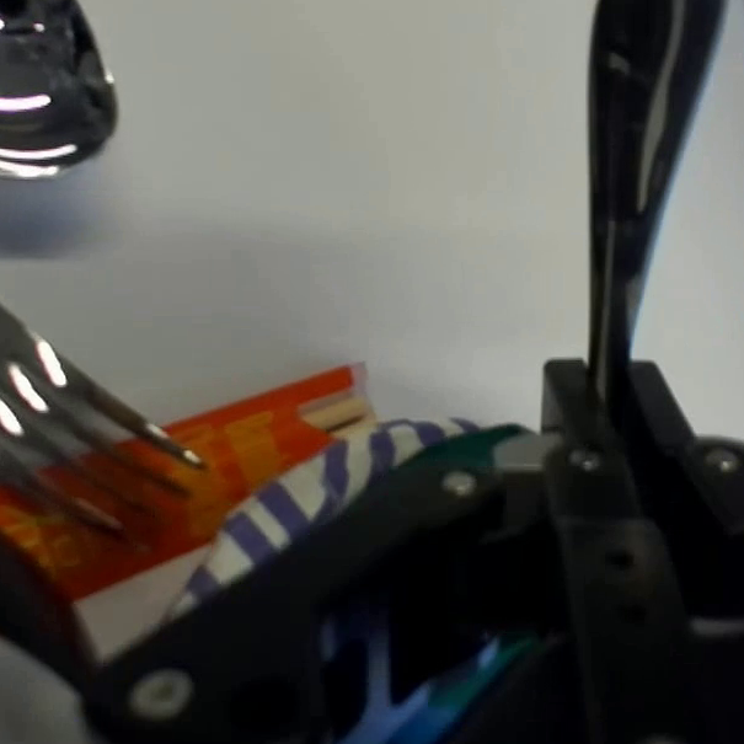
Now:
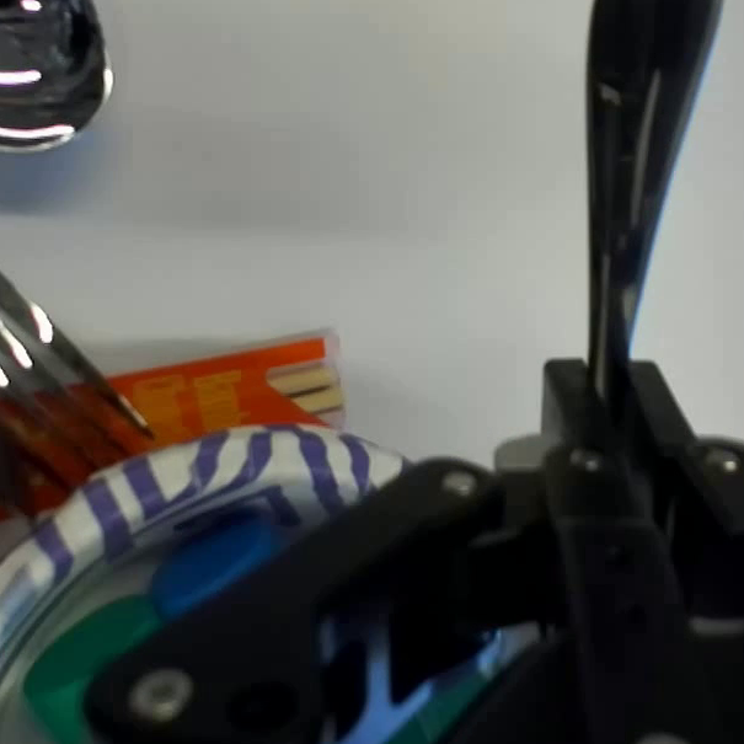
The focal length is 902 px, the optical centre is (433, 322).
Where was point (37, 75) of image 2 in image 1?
[45, 100]
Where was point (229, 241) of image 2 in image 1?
[248, 277]
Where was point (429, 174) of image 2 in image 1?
[441, 202]
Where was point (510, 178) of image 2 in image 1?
[520, 205]
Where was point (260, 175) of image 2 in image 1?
[273, 209]
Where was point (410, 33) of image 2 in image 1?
[404, 68]
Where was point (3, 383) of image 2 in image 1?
[18, 431]
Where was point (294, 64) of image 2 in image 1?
[296, 100]
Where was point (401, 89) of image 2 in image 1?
[403, 121]
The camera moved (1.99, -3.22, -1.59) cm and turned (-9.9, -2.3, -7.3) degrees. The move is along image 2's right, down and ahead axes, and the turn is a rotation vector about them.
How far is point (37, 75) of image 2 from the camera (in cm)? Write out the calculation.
In image 1: (45, 100)
Lens distortion: small
Without the rotation = (45, 100) rotated by (9.9, 2.3, 7.3) degrees = (107, -118)
Disparity in y = -118 − 75 = -193 px
Pixels from centre = -118 − 322 = -440 px
Depth = (focal length × move down − pixels from centre × move ahead) ÷ disparity = (902 × (-3.22) − (-440) × (-1.59)) ÷ (-193) = (-2904.44 − 699.6) ÷ (-193) = -3604.04 ÷ (-193) = 18.7 cm
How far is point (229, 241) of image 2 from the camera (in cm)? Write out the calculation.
In image 1: (248, 277)
Lens distortion: small
Without the rotation = (248, 277) rotated by (9.9, 2.3, 7.3) degrees = (299, 98)
Disparity in y = 98 − 241 = -143 px
Pixels from centre = 98 − 322 = -224 px
Depth = (focal length × move down − pixels from centre × move ahead) ÷ disparity = (902 × (-3.22) − (-224) × (-1.59)) ÷ (-143) = (-2904.44 − 356.16) ÷ (-143) = -3260.6 ÷ (-143) = 22.8 cm
